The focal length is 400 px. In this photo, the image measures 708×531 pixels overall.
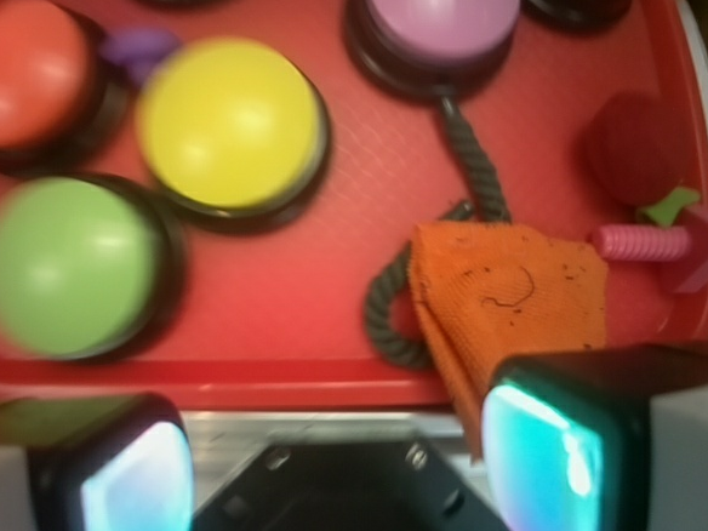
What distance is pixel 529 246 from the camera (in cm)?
17.8

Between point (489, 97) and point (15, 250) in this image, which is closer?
point (15, 250)

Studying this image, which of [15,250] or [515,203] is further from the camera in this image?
[515,203]

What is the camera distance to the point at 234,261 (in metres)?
0.19

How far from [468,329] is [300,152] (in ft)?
0.33

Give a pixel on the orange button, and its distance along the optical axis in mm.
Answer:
(29, 73), 152 mm

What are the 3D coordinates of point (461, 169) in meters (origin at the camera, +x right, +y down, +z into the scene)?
(0.054, -0.049, 0.203)

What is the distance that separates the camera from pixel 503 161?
20.3cm

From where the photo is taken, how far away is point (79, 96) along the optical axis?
0.525 feet

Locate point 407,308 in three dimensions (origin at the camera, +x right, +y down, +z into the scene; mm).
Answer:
(26, 21, 192)

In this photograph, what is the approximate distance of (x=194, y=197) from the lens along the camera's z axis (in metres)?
0.16

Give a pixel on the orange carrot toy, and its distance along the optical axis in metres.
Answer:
(508, 293), 0.170 metres

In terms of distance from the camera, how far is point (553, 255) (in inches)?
7.07

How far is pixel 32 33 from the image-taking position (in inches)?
6.02

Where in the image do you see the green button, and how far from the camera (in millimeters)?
(73, 269), 148 millimeters

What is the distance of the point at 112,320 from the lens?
15.2 centimetres

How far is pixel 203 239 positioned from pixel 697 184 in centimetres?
25.6

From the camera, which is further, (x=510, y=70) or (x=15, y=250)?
(x=510, y=70)

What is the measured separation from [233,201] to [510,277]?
0.12 meters

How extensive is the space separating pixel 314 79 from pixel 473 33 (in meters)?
0.08
